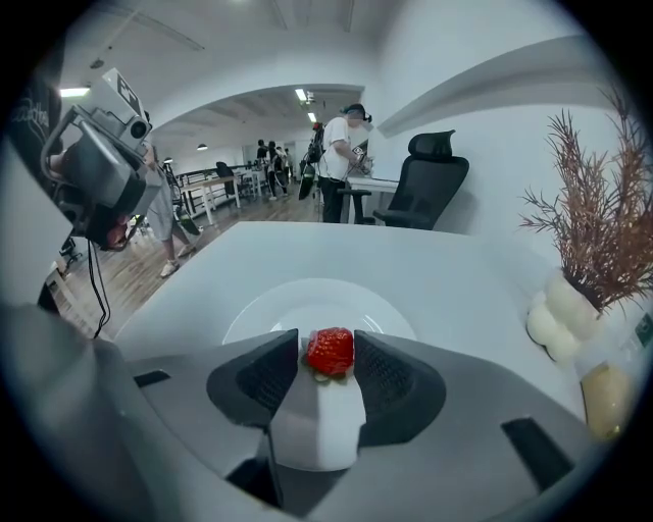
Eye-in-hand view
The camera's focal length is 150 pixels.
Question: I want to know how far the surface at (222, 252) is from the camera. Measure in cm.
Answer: approximately 24.0 cm

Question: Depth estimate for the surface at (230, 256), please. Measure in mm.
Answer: approximately 230 mm

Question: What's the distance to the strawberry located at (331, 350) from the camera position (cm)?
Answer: approximately 10.2 cm

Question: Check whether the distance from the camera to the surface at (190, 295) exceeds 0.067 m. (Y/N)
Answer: Y

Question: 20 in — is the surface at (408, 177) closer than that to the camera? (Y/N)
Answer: N

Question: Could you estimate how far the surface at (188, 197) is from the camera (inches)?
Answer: approximately 97.6 in

